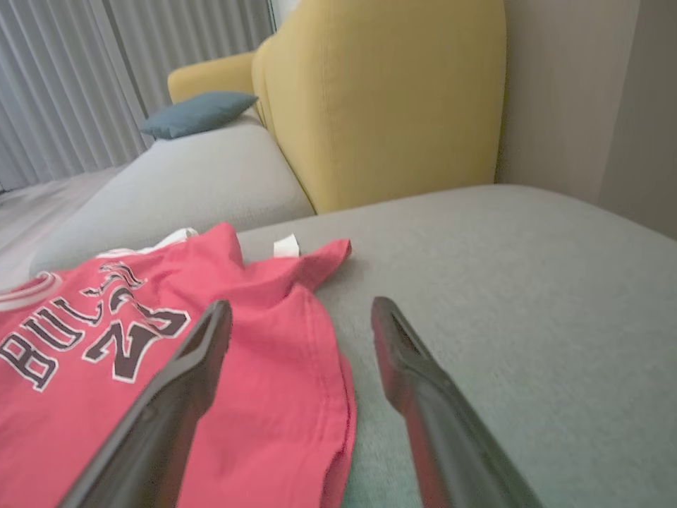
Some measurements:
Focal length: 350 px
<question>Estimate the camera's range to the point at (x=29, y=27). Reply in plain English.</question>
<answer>108.1in or so.</answer>
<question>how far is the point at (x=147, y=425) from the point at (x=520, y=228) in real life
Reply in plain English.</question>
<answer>I'd say 14.9in.</answer>
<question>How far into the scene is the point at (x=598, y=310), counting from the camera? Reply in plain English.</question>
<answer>Roughly 10.0in.</answer>
